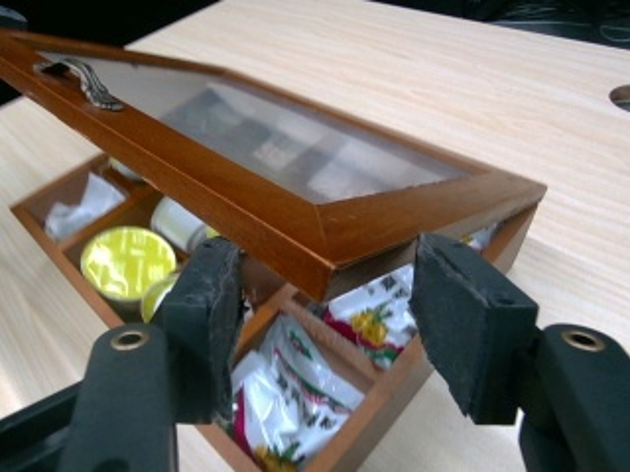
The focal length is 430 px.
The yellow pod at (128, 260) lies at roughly 0.25 meters from the camera.
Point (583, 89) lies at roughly 0.39 meters from the camera.
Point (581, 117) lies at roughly 0.36 meters from the camera.
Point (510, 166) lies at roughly 0.33 meters from the camera.
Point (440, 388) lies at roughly 0.22 meters from the camera.
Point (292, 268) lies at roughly 0.09 meters from the camera.
